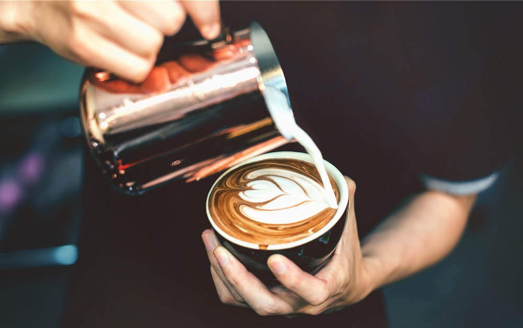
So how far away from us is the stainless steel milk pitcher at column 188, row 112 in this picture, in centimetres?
It's 27.6 centimetres away.

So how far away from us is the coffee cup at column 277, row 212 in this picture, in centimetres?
It's 34.4 centimetres away.

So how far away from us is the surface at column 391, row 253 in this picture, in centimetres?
It's 43.6 centimetres away.

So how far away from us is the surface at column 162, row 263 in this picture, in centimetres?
It's 43.6 centimetres away.

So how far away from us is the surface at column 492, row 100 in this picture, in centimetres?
It's 45.4 centimetres away.

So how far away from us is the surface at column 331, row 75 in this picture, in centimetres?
It's 50.9 centimetres away.

